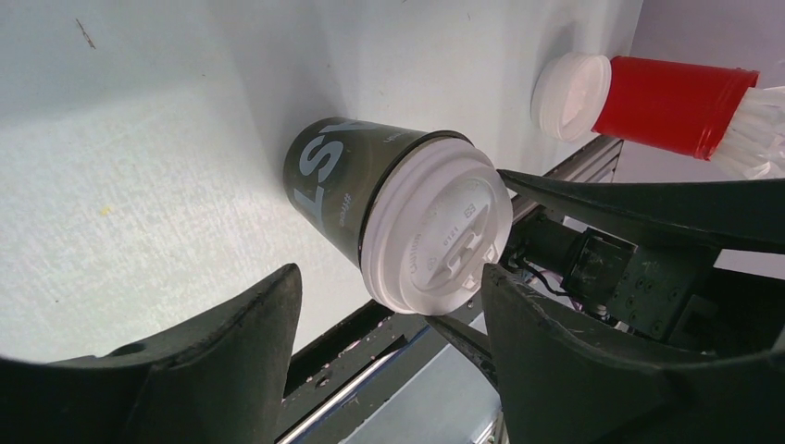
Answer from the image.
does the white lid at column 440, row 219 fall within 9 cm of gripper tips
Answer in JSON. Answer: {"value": true}
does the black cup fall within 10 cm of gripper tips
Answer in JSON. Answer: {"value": true}
